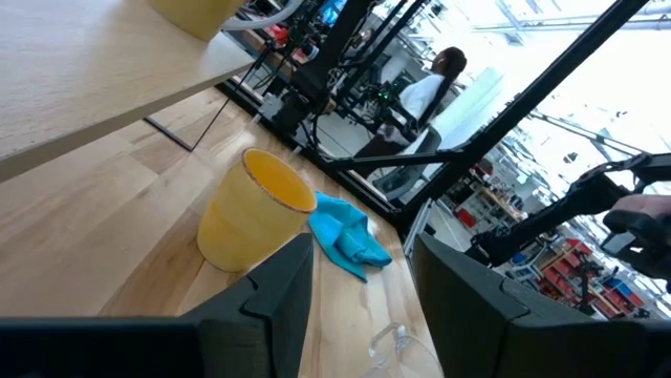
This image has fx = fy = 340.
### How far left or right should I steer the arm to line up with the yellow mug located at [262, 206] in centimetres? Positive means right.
-7.6

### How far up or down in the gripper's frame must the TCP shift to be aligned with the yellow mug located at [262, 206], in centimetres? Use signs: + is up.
-5.7

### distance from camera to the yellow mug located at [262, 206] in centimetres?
29.5

